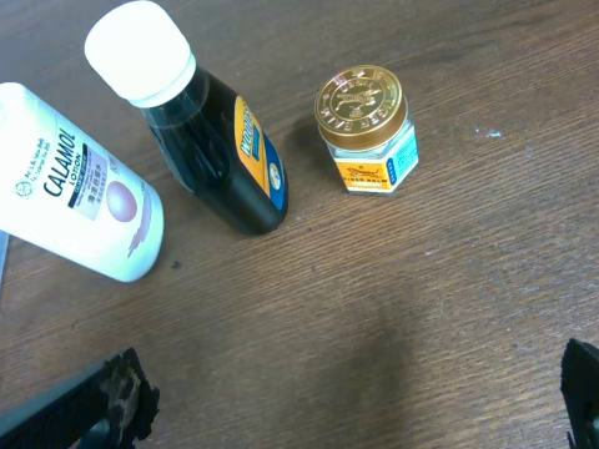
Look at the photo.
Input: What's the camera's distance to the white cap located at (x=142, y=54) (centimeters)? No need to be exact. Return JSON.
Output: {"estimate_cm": 13}
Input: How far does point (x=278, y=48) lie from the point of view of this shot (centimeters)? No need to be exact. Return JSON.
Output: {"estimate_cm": 28}
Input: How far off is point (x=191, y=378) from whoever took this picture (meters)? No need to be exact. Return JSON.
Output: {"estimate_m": 0.20}
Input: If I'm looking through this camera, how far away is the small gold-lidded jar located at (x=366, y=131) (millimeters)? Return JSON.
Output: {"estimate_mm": 162}
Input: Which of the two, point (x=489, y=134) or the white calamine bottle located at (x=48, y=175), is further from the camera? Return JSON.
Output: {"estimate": "point (x=489, y=134)"}
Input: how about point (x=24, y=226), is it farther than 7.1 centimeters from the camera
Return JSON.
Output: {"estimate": true}
